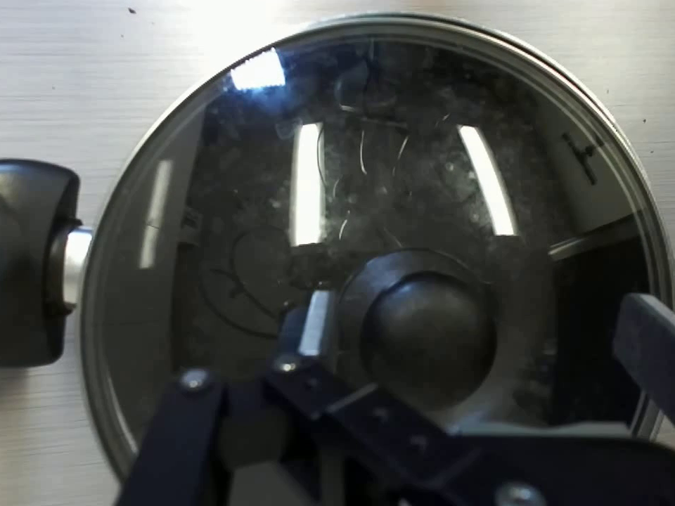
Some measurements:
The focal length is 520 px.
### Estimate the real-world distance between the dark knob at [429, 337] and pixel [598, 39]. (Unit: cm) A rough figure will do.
Taking depth into account, the dark knob at [429, 337] and pixel [598, 39] are 26 cm apart.

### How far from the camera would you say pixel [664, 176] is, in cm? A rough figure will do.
From the viewpoint of this photo, pixel [664, 176] is 33 cm away.

